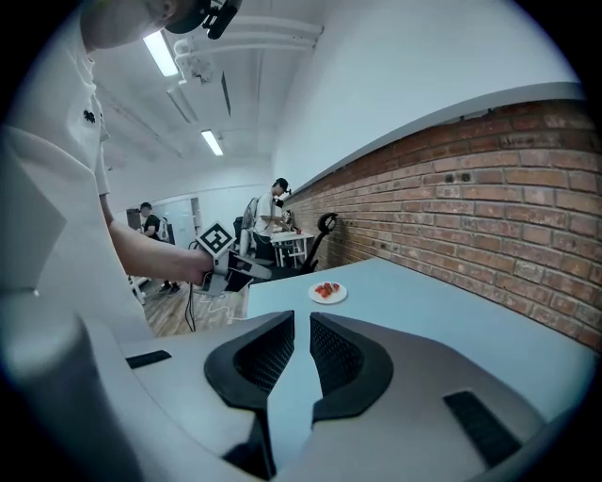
In camera coordinates, the spot at (181, 174) has a depth of 3.31m.
The depth of the spot at (309, 146) is 1.32m.
Of the two, the spot at (305, 355) and the spot at (368, 160), the farther is the spot at (368, 160).
Of the spot at (233, 226) and the spot at (384, 261), the one in front from the camera's view is the spot at (384, 261).
